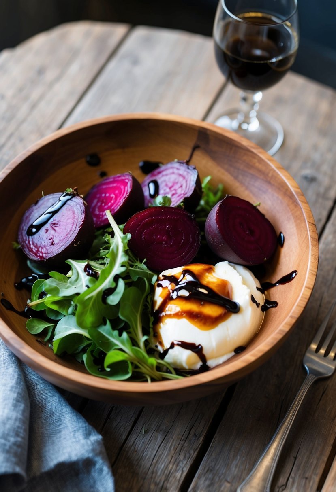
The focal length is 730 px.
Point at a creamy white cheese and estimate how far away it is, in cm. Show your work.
Location: (217, 334)
Endpoints: (164, 357), (259, 287)
Apparent size = √((259 - 164)² + (357 - 287)²) = 118 px
Real size ≈ 8.6 cm
Depth = focal length · real size / apparent size = 730 · 8.6 / 118 = 53.2 cm
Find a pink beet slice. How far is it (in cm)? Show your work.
Location: (57, 229)
Endpoints: (24, 253), (86, 206)
Apparent size = √((86 - 24)² + (253 - 206)²) = 78 px
Real size ≈ 6.1 cm
Depth = focal length · real size / apparent size = 730 · 6.1 / 78 = 57.1 cm
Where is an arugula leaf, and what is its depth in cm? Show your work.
Location: (104, 282)
Endpoints: (86, 327), (123, 234)
Apparent size = √((123 - 86)² + (327 - 234)²) = 100 px
Real size ≈ 7.1 cm
Depth = focal length · real size / apparent size = 730 · 7.1 / 100 = 51.8 cm
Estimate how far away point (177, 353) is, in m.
0.521
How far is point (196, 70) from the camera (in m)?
0.794
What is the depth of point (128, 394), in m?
0.486
